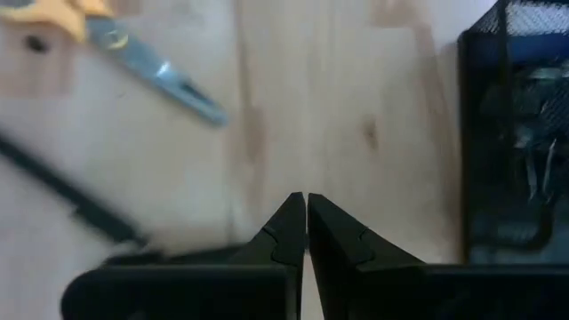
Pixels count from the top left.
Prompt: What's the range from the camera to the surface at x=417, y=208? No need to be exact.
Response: 159 mm

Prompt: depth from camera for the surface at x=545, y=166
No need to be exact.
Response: 140 mm

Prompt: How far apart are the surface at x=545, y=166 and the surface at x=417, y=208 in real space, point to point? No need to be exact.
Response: 62 mm

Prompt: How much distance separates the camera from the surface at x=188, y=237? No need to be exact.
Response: 153 mm

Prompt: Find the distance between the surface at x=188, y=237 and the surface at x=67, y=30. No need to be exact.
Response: 145 mm

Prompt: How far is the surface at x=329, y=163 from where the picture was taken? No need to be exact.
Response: 163 mm

